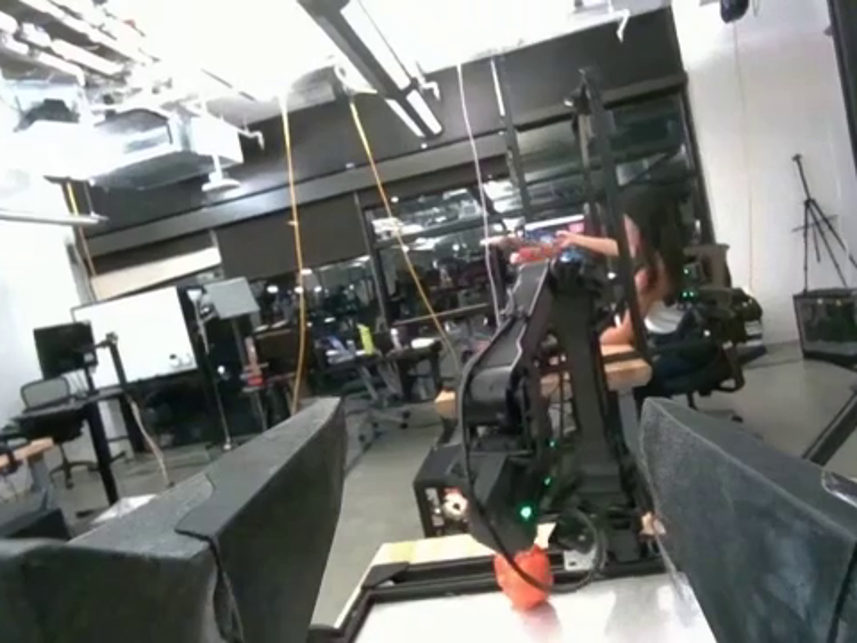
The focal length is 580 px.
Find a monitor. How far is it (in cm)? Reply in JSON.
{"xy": [66, 354], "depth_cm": 343.7}
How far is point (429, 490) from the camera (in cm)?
231.7
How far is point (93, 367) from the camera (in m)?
3.588
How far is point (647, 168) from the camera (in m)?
4.959
